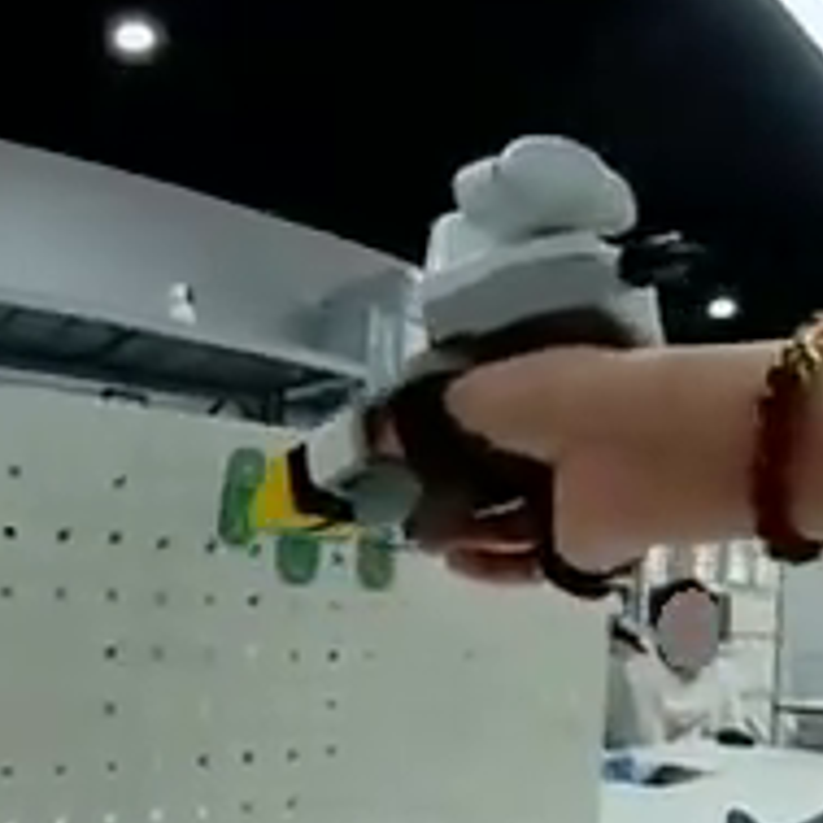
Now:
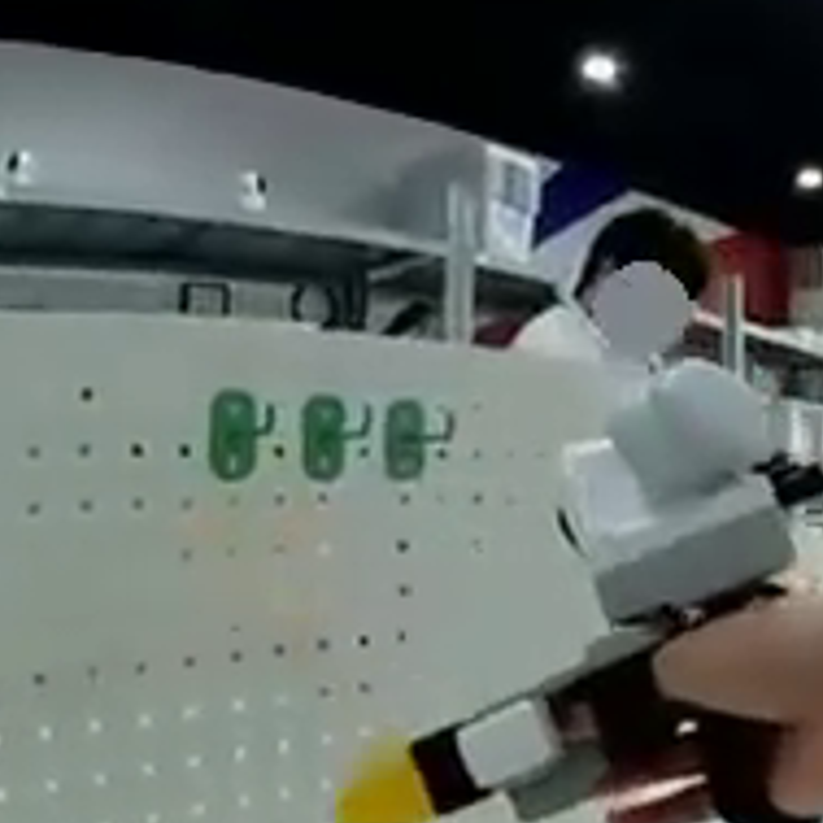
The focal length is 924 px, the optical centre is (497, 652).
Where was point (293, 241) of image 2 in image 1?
[217, 354]
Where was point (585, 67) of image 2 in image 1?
hidden
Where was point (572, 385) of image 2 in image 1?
hidden
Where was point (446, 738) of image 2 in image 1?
moved
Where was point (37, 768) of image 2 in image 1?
out of view
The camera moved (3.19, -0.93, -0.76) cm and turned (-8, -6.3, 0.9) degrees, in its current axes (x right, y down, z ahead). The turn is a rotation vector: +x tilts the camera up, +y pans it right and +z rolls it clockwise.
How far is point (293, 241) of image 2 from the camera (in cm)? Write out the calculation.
In image 1: (217, 354)
Lens distortion: too large to triangulate
Depth ≈ 251.5 cm
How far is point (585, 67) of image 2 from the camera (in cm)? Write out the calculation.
In image 1: hidden, so can't triangulate
Depth ≈ 326.9 cm
